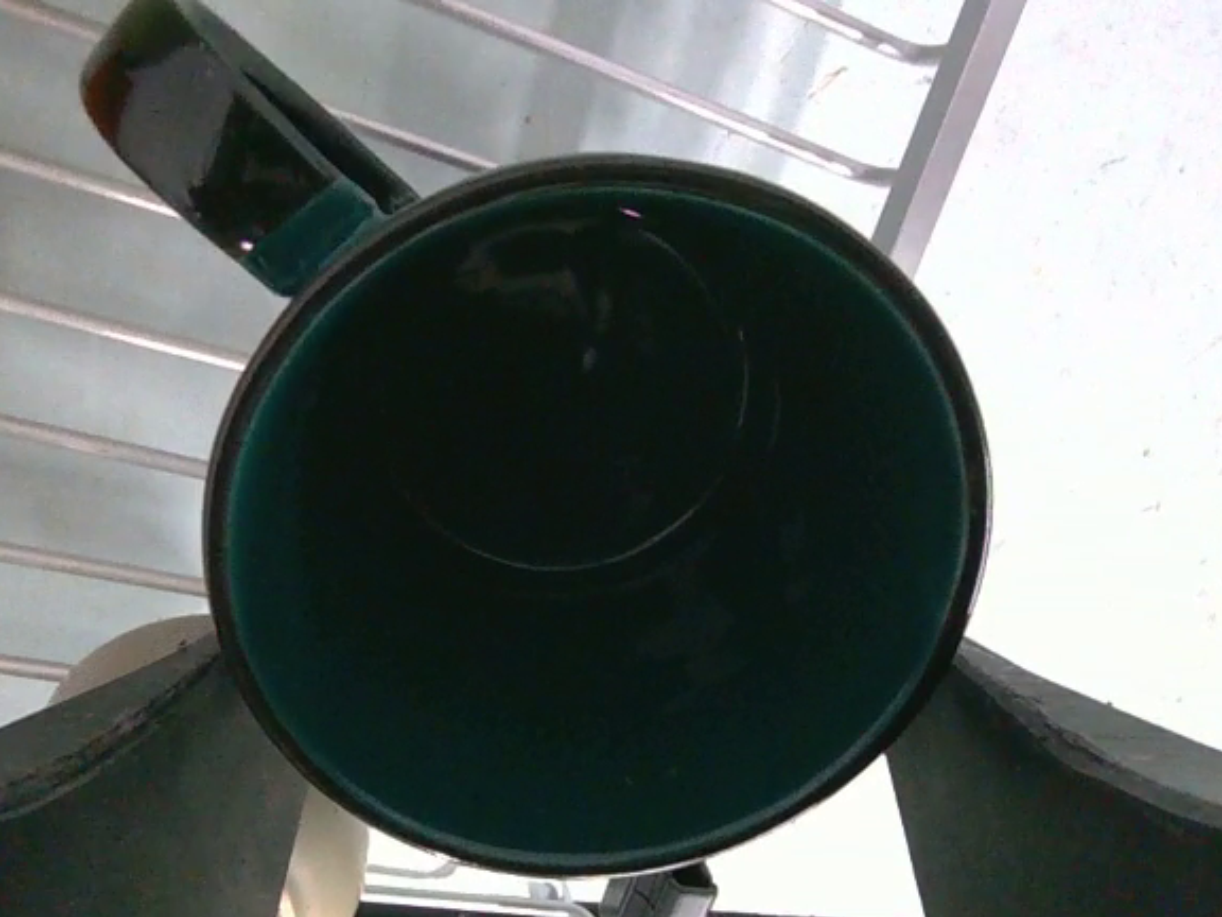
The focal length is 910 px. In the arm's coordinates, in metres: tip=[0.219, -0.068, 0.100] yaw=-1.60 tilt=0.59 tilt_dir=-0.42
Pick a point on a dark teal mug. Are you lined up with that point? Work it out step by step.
Dark teal mug: at (595, 489)
Where the gripper would land: (599, 621)
Error right in the image ~ 0.002 m
Error up in the image ~ 0.018 m
Image right, in the arm's axes = (cos(yaw), sin(yaw)) = (cos(-1.60), sin(-1.60)) = (-0.029, -1.000)
Image up, in the arm's axes = (-sin(yaw), cos(yaw)) = (1.000, -0.029)
Move = error right * image right + error up * image up = 0.002 * (-0.029, -1.000) + 0.018 * (1.000, -0.029) = (0.018, -0.003) m
New position = tip + move = (0.219, -0.068) + (0.018, -0.003) = (0.237, -0.071) m
Length of the move = sqrt(0.018**2 + (-0.003)**2) = 0.018 m
Lined up (within 0.02 m)? 0.018 < 0.02, so yes
